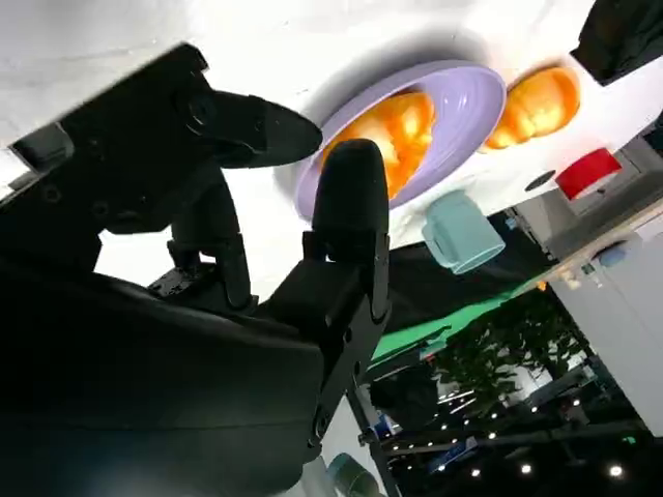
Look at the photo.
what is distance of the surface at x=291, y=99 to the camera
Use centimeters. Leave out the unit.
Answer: 25.8
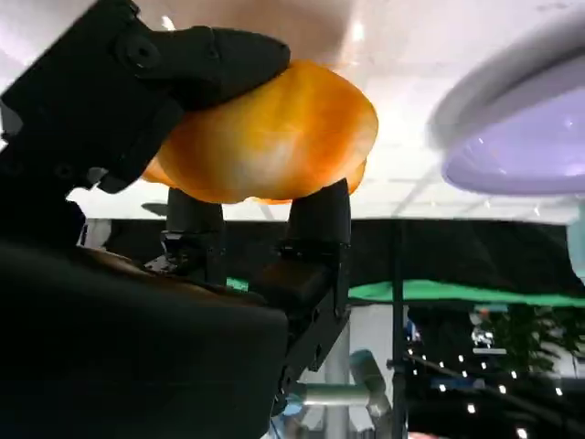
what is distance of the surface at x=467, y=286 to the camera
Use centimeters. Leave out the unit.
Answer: 83.6
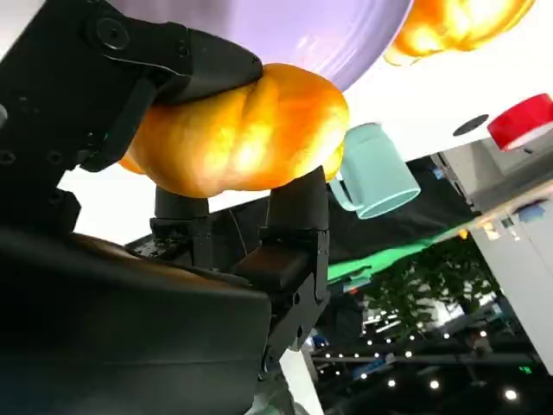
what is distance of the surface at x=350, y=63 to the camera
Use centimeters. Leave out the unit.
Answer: 24.5
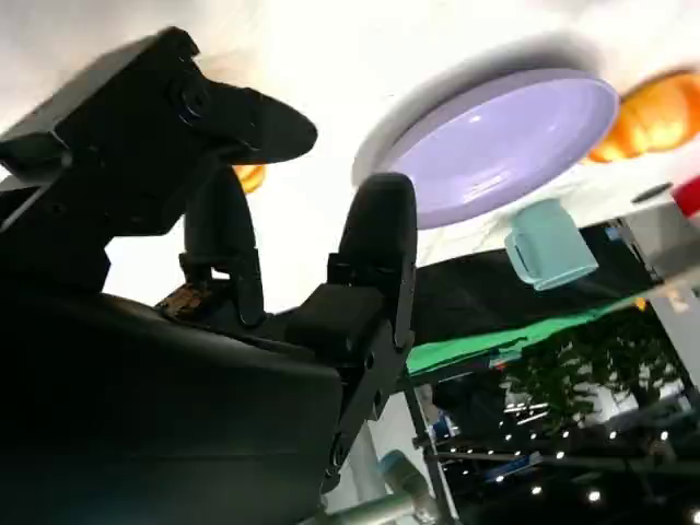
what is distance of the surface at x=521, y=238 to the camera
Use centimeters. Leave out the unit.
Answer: 53.0
